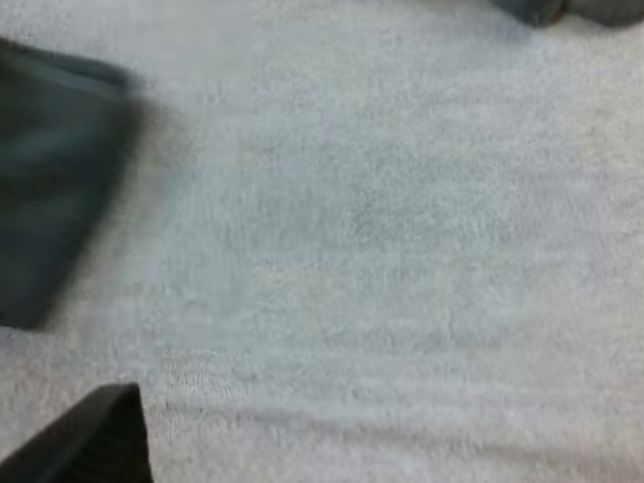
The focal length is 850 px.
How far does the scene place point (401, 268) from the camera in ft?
1.387

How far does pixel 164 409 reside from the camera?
43.5cm

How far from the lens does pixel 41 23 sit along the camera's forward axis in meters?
0.569

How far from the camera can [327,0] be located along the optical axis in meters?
0.503

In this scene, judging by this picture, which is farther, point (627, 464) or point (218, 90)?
point (218, 90)

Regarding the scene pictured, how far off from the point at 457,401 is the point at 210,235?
0.164 meters

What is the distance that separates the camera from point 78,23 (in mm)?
557

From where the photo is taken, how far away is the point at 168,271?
0.464 m

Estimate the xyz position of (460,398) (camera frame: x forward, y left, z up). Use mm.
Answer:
(389, -64, -72)

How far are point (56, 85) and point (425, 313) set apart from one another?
268 millimetres

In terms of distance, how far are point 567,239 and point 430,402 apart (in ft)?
0.334

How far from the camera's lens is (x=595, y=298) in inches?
15.30

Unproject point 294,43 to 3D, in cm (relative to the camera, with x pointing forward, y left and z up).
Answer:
(49.8, 1.6, 11.5)

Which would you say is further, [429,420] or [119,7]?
[119,7]

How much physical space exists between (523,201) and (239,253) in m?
0.150

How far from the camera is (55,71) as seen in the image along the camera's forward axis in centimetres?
52.7

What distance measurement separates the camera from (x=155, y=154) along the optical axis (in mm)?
498

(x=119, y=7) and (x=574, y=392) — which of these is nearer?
(x=574, y=392)

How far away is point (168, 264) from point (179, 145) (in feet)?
0.241

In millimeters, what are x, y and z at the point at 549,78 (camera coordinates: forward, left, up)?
(440, -118, 84)

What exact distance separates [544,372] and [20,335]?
293 mm
